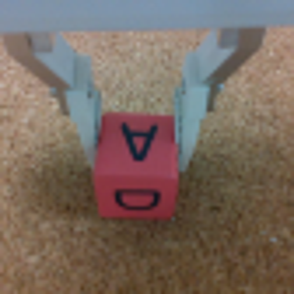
is the small reddish-pink lettered cube thinner than 2 inches across
Answer: Yep
